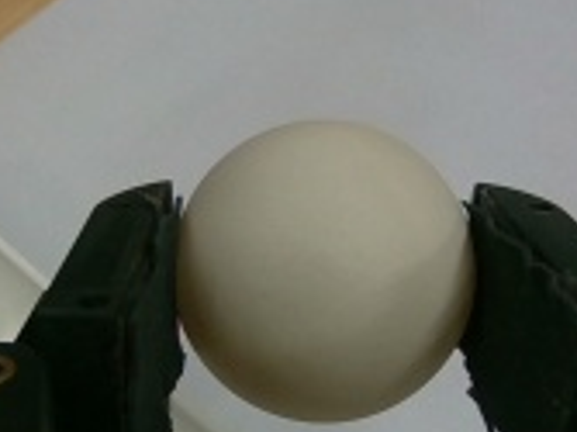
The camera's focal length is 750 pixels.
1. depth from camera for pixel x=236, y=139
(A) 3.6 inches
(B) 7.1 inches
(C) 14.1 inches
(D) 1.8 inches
(C)
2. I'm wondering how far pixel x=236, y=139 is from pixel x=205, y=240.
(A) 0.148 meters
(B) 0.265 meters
(B)
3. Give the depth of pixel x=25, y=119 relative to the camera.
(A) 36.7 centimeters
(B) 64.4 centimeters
(A)
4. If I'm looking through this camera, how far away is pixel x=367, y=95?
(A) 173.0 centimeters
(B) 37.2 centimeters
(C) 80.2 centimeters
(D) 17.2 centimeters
(B)
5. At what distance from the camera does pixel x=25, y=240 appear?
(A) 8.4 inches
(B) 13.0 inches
(B)
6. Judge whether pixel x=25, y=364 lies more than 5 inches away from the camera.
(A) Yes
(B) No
(B)
